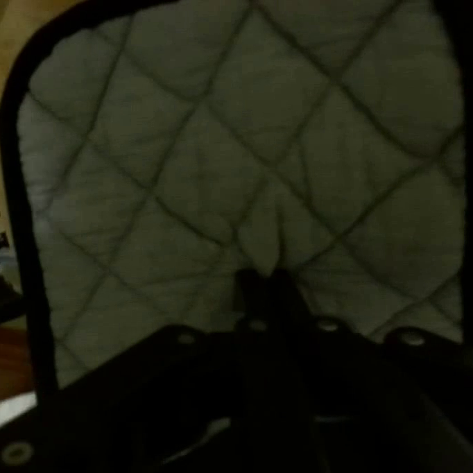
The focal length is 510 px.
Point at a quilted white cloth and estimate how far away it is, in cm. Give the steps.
Pixel: (239, 127)
Opposite edges: (30, 202), (464, 154)
Size in the image = √((464 - 30)² + (202 - 154)²) = 437 px
Real size ≈ 15.0 cm
Depth = focal length · real size / size in the image = 510 · 15.0 / 437 = 17.5 cm
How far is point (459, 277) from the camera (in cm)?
16.0
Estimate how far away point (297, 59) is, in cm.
15.7
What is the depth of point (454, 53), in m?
0.141
